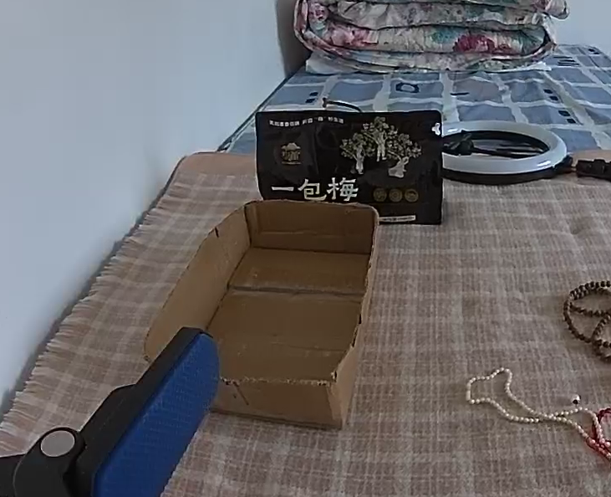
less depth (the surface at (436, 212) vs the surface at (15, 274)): The surface at (15, 274).
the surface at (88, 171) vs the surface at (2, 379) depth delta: 15.6cm.
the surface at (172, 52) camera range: 79.3cm.
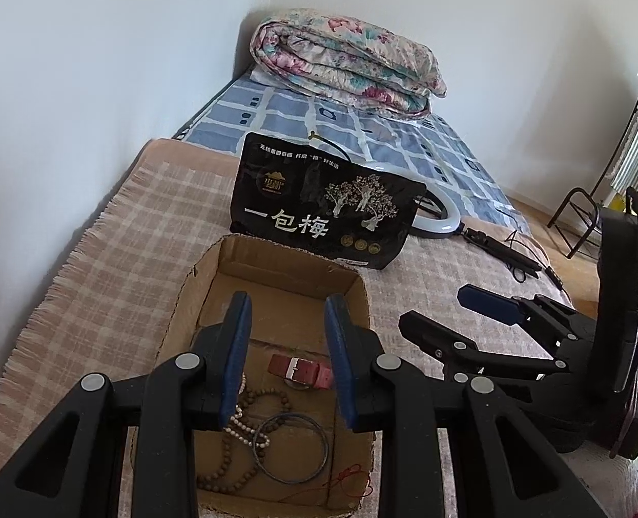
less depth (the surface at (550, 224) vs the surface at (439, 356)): The surface at (439, 356).
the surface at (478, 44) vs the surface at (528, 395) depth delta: 111.5cm.
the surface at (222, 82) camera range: 86.0cm.
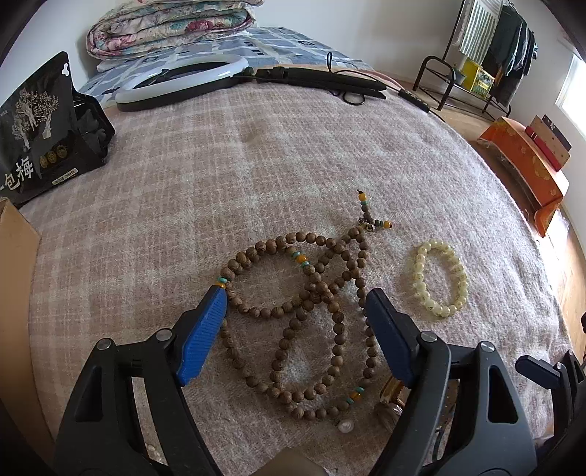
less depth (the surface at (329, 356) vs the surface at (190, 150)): The surface at (329, 356).
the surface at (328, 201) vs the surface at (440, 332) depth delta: 5.0cm.
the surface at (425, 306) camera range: 13.1cm.
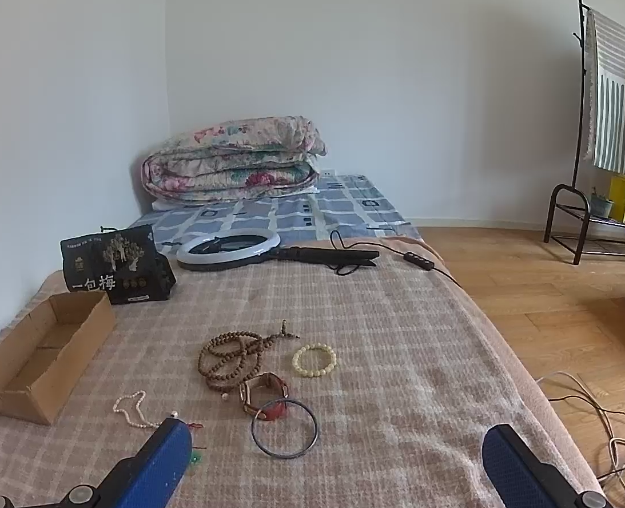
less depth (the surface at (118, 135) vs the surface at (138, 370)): The surface at (138, 370).
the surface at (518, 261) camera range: 153.5cm.
